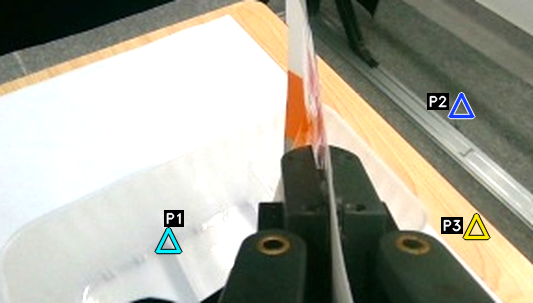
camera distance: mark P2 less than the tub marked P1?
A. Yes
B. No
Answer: B
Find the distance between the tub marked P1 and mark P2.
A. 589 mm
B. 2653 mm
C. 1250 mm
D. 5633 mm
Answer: C
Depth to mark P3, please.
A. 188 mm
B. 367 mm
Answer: B
